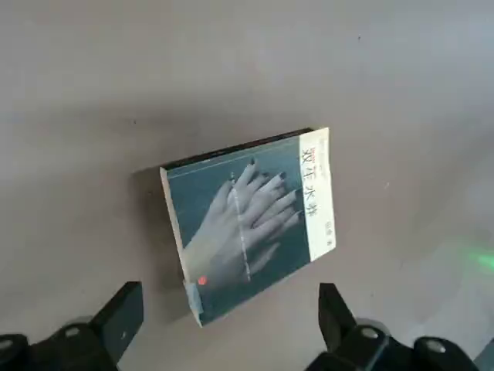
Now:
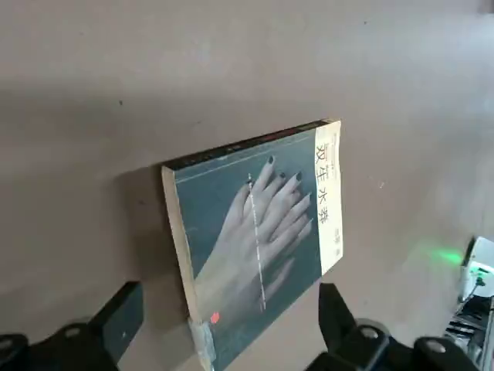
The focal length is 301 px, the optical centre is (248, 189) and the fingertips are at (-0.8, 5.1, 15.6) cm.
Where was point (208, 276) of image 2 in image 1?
[196, 248]
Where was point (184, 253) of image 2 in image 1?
[177, 230]
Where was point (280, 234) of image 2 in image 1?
[264, 222]
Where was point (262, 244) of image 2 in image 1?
[246, 229]
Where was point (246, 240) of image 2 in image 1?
[230, 224]
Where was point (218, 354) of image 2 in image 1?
[206, 308]
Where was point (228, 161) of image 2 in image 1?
[212, 162]
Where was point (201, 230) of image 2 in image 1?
[190, 213]
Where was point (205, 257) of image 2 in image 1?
[192, 234]
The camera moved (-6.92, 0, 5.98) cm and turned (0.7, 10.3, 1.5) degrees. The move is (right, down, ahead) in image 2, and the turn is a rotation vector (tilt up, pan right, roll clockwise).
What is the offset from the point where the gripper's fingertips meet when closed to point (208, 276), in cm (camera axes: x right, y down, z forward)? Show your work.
In image 1: (196, 248)
Lens distortion: small
Corrected for the turn = (196, 248) rotated by (-0.7, -10.3, -1.5) degrees = (139, 257)
Disparity in x = 139 - 208 = -69 px
Pixels from centre = 139 - 248 = -109 px
Depth = (focal length · move right - pixels from centre · move ahead) / disparity = (301 · (-6.92) - (-109) · 5.98) / (-69) = (-2082.92 - (-651.82)) / (-69) = -1431.1 / (-69) = 20.7 cm
Right of the camera = (x - centre x) · depth / focal length = (208 - 248) · 20.7 / 301 = -2.8 cm
Down from the camera = (y - centre y) · depth / focal length = (276 - 189) · 20.7 / 301 = 6.0 cm
Offset = (right, down, depth) - fingertips = (-2.8, 6.0, 20.7) - (-0.8, 5.1, 15.6) = (-2.0, 0.9, 5.1) cm
Would closing now pinch that exact spot? no
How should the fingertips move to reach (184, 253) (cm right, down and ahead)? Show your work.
In image 1: (177, 230)
Lens distortion: small
Corrected for the turn = (177, 230) rotated by (-0.7, -10.3, -1.5) degrees = (118, 239)
Disparity in x = 118 - 184 = -66 px
Pixels from centre = 118 - 248 = -130 px
Depth = (focal length · move right - pixels from centre · move ahead) / disparity = (301 · (-6.92) - (-130) · 5.98) / (-66) = (-2082.92 - (-777.4)) / (-66) = -1305.52 / (-66) = 19.8 cm
Right of the camera = (x - centre x) · depth / focal length = (184 - 248) · 19.8 / 301 = -4.2 cm
Down from the camera = (y - centre y) · depth / focal length = (253 - 189) · 19.8 / 301 = 4.2 cm
Offset = (right, down, depth) - fingertips = (-4.2, 4.2, 19.8) - (-0.8, 5.1, 15.6) = (-3.4, -0.9, 4.2) cm
Would closing now pinch that exact spot? no
